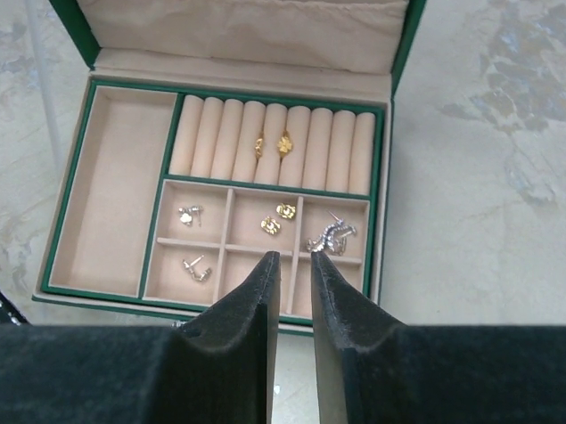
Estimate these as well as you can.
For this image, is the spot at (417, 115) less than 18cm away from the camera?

Nope.

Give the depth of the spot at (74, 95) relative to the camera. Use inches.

14.0in.

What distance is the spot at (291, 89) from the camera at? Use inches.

11.0in.

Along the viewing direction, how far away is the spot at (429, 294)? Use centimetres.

30.1cm.

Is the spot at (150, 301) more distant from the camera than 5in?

Yep.

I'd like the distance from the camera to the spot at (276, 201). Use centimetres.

27.7cm.

